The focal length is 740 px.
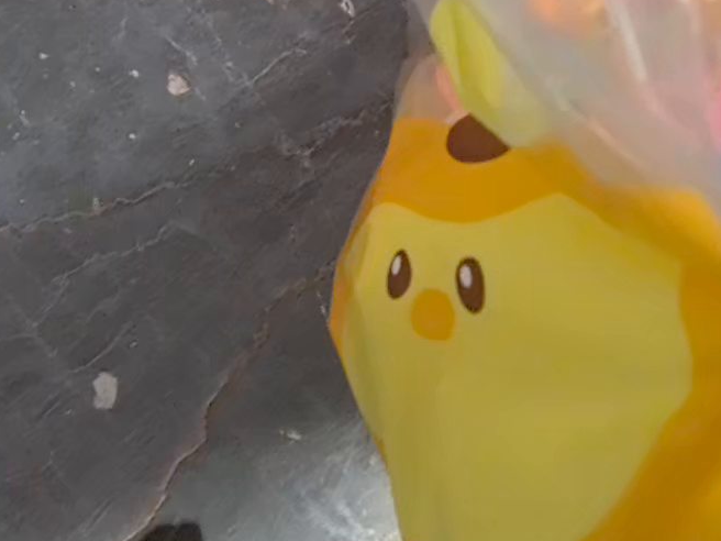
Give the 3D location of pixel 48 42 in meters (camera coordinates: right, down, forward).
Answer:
(-0.076, -0.055, 0.193)

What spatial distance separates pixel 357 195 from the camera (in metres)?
0.191

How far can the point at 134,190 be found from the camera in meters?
0.195

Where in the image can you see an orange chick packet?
(527, 382)

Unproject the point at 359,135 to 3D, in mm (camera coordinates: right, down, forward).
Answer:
(1, -33, 190)

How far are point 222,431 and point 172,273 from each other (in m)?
0.039

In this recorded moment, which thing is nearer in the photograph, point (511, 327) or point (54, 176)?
point (511, 327)

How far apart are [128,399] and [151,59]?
79 millimetres

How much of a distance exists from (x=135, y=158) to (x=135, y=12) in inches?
1.36

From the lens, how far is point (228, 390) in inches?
7.78

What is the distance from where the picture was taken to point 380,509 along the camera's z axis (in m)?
0.197

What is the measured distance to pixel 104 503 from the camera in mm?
202

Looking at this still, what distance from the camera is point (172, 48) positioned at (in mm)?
191

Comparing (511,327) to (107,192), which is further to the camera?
(107,192)

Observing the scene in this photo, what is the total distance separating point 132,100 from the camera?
193mm

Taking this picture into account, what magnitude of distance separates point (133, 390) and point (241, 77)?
3.04 inches

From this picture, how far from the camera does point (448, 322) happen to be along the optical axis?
103mm
